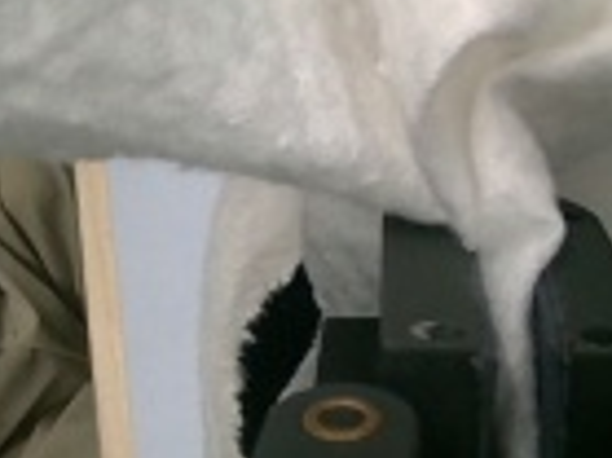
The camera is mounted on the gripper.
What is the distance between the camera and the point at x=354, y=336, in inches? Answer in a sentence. The point at x=354, y=336 is at a depth of 3.5 in.
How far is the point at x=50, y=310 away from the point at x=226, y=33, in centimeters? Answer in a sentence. The distance of the point at x=50, y=310 from the point at x=226, y=33 is about 32.9 cm.
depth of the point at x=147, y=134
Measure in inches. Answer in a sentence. The point at x=147, y=134 appears at a camera distance of 3.7 in.
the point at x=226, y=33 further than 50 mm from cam Yes.
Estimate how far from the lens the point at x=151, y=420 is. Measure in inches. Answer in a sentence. The point at x=151, y=420 has a depth from the camera of 9.9 in.
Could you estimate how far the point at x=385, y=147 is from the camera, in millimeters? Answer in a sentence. The point at x=385, y=147 has a depth from the camera of 94 mm.
